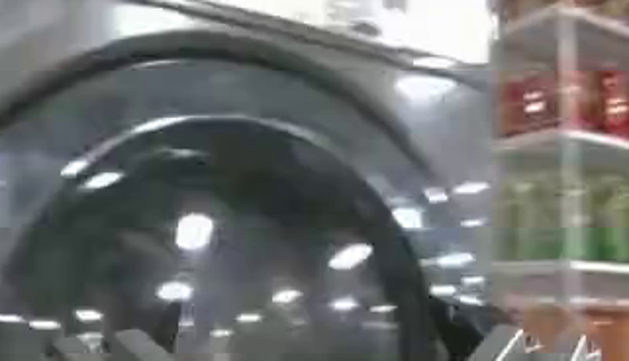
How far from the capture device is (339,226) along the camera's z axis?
0.644m

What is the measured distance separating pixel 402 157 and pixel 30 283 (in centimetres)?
35.8

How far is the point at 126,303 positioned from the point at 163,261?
0.048 meters

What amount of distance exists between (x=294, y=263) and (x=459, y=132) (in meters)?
0.220

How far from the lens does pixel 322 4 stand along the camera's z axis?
0.627m

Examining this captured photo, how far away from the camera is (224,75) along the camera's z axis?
575mm

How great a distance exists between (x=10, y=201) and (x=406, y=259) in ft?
1.215

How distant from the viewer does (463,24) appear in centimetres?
70.4

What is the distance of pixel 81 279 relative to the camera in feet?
1.739

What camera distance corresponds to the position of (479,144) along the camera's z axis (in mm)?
699

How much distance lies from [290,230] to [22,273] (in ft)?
0.793

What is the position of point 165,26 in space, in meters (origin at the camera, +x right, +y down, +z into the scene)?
(-0.133, -0.136, 0.556)

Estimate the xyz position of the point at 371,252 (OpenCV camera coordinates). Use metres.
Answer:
(0.056, 0.071, 0.650)

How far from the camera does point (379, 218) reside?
638 mm

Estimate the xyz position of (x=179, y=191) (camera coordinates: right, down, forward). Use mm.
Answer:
(-125, 10, 585)

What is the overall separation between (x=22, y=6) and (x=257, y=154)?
240mm

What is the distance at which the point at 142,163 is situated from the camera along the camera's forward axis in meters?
0.554

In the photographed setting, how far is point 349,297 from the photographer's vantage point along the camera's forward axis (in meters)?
0.632
